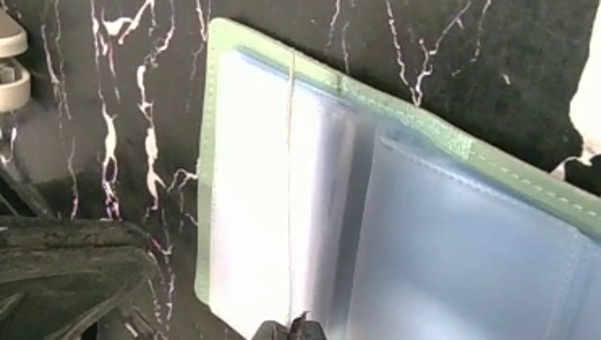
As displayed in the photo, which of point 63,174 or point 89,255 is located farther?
point 63,174

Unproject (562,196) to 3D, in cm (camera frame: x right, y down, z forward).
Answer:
(5.4, 0.6, 14.2)

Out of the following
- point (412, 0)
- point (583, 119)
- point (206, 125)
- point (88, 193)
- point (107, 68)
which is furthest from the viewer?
point (88, 193)

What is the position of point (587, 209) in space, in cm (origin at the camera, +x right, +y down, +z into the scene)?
(5.7, 0.8, 13.8)

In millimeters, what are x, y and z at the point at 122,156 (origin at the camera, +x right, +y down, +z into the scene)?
(-74, -5, 297)

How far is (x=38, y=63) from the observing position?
34.2 centimetres

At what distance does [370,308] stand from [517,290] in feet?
0.17

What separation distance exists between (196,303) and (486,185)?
15.9cm

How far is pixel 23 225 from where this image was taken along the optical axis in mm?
191

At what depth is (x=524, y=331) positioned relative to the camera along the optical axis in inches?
6.04

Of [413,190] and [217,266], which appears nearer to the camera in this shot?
[413,190]

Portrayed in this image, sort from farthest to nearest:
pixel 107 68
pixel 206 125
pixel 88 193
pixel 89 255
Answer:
pixel 88 193, pixel 107 68, pixel 206 125, pixel 89 255

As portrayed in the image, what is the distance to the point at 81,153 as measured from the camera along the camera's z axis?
1.081 feet

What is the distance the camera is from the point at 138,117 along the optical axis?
0.28m

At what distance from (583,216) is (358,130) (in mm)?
62

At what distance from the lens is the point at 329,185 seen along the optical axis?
192mm

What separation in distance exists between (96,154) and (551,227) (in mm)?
226

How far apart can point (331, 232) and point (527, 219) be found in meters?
0.06

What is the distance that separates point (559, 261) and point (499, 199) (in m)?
0.02

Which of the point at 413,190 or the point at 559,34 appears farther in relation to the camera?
the point at 413,190

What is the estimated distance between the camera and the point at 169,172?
27.1 cm

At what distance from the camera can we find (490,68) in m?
0.15

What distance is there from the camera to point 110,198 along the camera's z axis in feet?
1.04
